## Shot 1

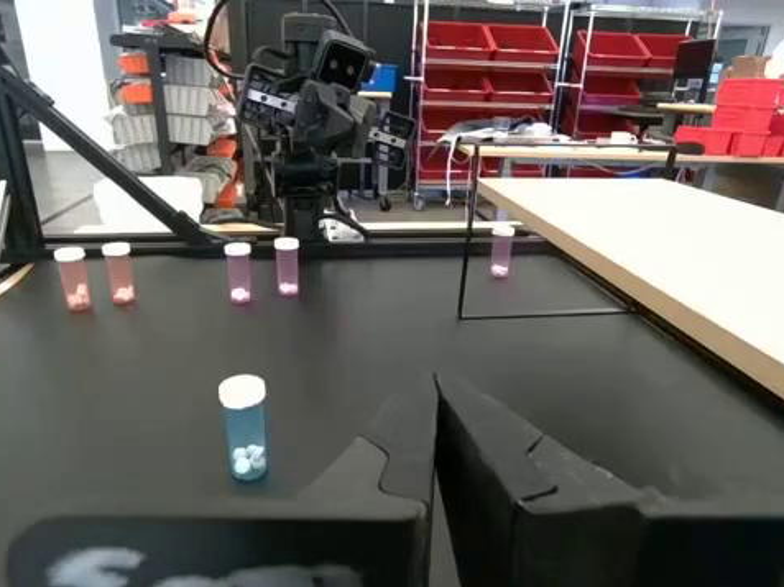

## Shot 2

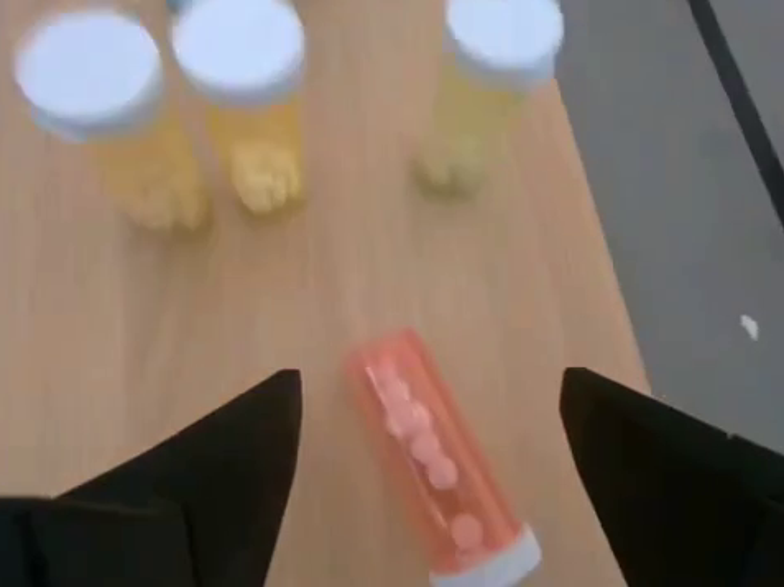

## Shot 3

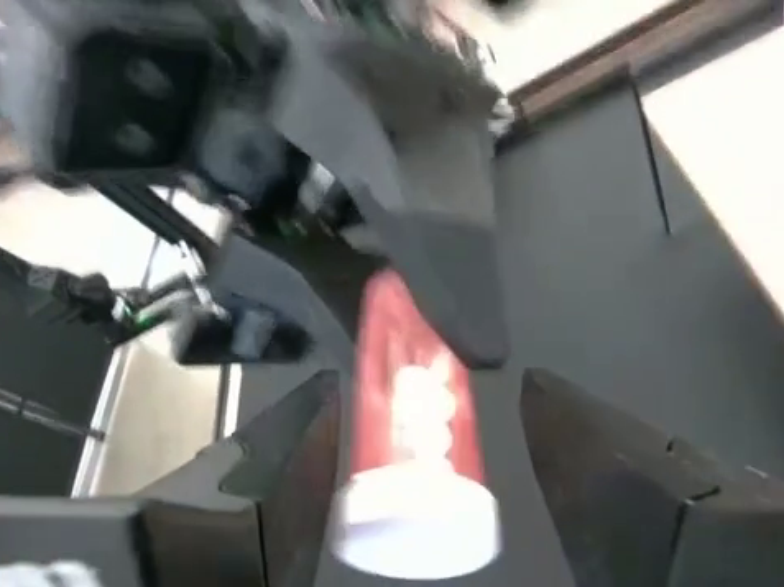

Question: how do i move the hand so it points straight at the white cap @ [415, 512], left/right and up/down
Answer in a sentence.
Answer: Aligning the claw with the white cap @ [415, 512] in the gripper's own frame takes 0.2 in to the left and 0.5 in down.

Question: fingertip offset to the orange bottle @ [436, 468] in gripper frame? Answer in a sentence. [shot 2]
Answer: Getting the fingertips onto the orange bottle @ [436, 468] requires moving 0.2 in to the right, 1.6 in down and 1.0 in forward.

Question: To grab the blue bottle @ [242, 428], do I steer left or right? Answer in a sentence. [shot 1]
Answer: To center on the blue bottle @ [242, 428], the arm must translate left.

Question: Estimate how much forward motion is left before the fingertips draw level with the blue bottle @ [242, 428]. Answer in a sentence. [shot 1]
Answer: The blue bottle @ [242, 428] lies ahead of the gripper tips, along the gripper axis, by 6.7 in.

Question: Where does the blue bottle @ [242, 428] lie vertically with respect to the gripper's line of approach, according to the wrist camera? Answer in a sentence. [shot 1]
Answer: To bring the jaws onto the blue bottle @ [242, 428] vertically in the wrist view, the gripper should travel 5.0 in down.

